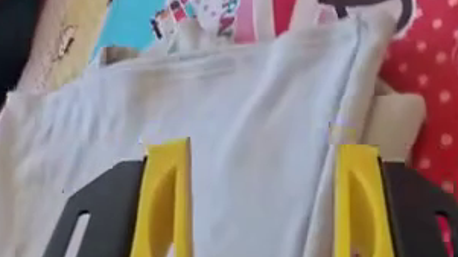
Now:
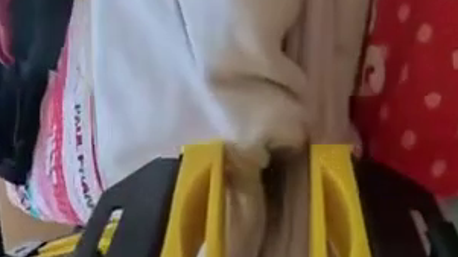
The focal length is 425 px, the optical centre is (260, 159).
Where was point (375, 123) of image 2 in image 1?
out of view
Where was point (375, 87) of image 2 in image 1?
out of view
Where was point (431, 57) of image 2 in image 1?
out of view
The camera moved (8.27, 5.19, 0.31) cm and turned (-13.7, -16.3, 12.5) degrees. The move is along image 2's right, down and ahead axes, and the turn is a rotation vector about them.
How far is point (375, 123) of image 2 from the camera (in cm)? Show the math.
Match in image 1: out of view, so can't triangulate
Estimated depth: about 19.9 cm
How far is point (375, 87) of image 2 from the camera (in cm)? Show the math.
Match in image 1: out of view, so can't triangulate
Estimated depth: about 19.9 cm
